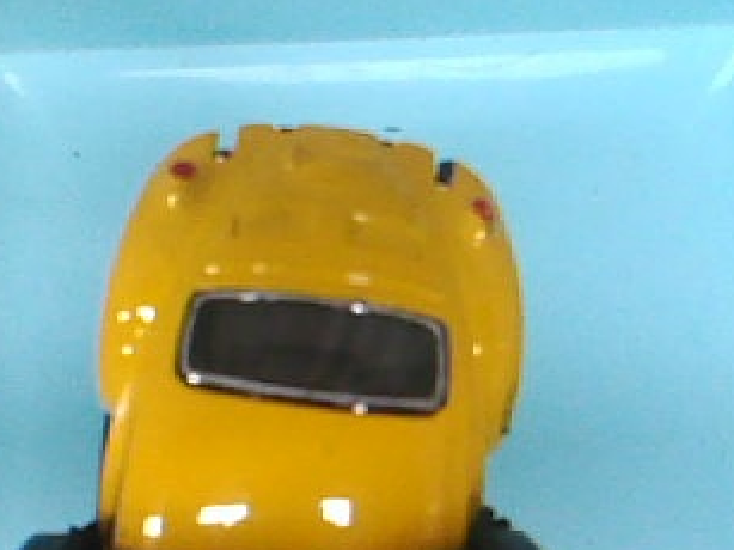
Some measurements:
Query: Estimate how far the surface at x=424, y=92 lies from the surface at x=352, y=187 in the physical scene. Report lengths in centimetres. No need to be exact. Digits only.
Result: 20
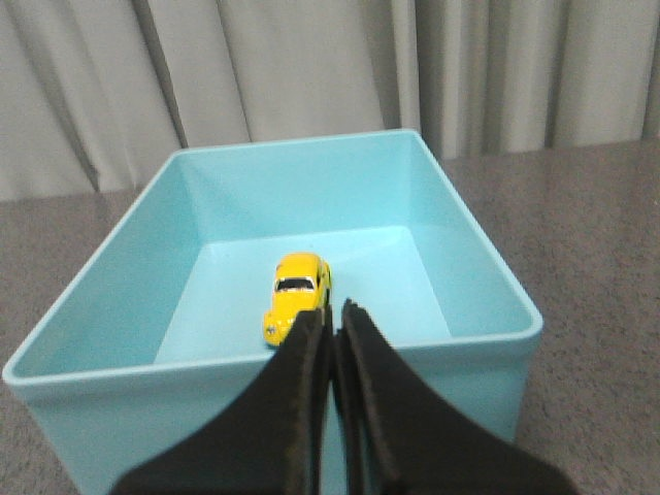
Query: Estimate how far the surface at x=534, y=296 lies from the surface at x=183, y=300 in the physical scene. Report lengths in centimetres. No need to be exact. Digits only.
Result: 30
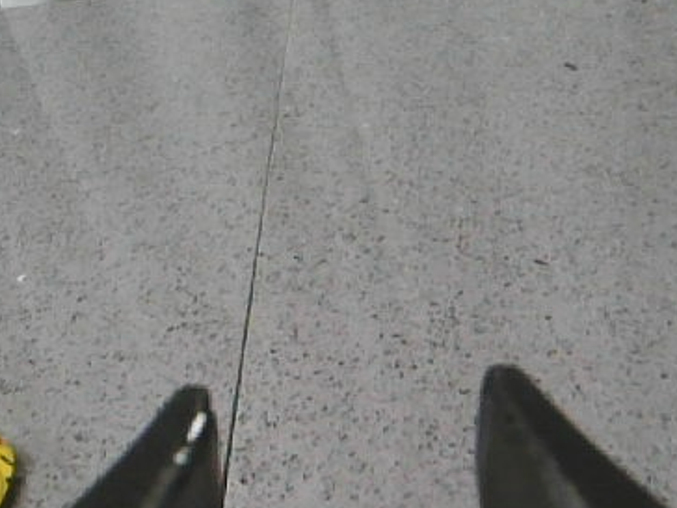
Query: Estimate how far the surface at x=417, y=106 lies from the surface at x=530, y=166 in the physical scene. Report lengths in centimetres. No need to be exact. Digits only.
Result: 9
